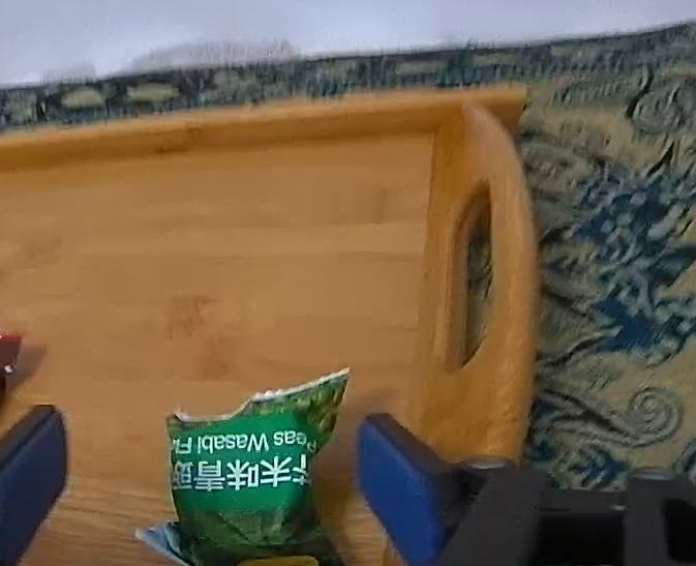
Query: What distance separates the surface at (x=374, y=535) from the camera, in mm?
Result: 189
Query: Please determine how far apart the surface at (x=584, y=262) and the surface at (x=291, y=502) are. Answer in mm.
Result: 151
Query: From where this photo was taken, how far away is the surface at (x=277, y=346), in mm?
Result: 252
Query: Is the surface at (x=65, y=146) at less than 500 mm from the camera? Answer yes or no.
Result: Yes.
Query: Okay, the surface at (x=291, y=502) versus the surface at (x=584, y=262): which one's closer to the camera?
Result: surface at (x=291, y=502)
Query: Looking at this photo, what's the depth of the surface at (x=118, y=166), in mm?
Result: 367
Query: Distance from the surface at (x=65, y=146) to the surface at (x=118, y=166), in mm?
Result: 33
